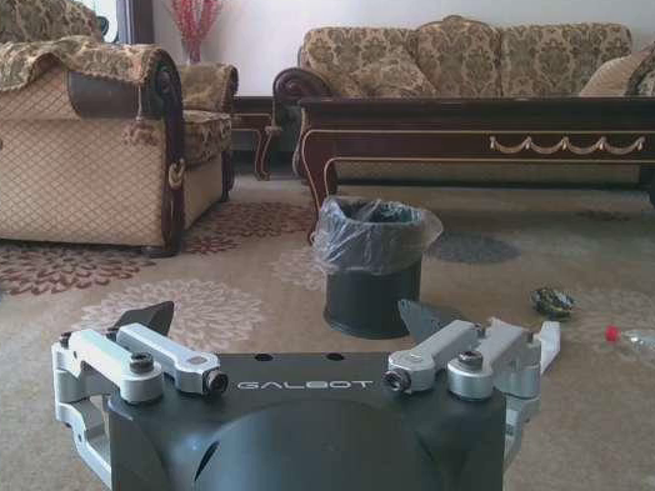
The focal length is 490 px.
Query: The trash bin — how wide is it in reality?
A: 159 mm
B: 249 mm
Result: B
